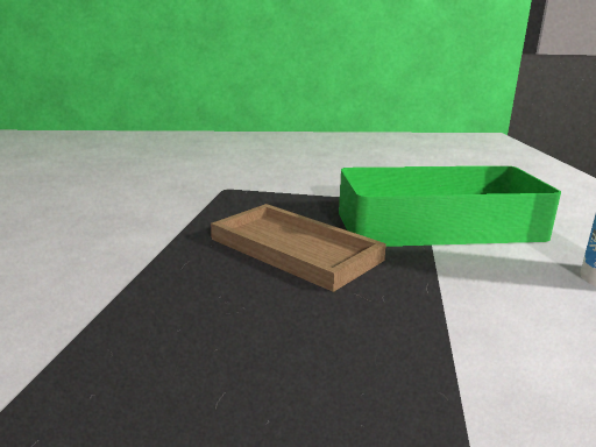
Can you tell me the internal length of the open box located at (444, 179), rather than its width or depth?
around 20.1 cm
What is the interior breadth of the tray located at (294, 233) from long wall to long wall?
around 6.4 cm
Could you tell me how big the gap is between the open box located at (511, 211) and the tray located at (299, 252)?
around 1.0 cm
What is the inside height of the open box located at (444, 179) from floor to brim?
around 4.9 cm
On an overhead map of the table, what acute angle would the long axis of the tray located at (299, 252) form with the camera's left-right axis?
around 41 deg
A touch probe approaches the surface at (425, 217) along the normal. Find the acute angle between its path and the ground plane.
around 0 deg
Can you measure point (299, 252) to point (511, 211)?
around 21.3 cm
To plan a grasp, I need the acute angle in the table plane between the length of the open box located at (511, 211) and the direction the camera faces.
around 84 deg
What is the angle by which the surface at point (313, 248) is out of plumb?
around 90 deg
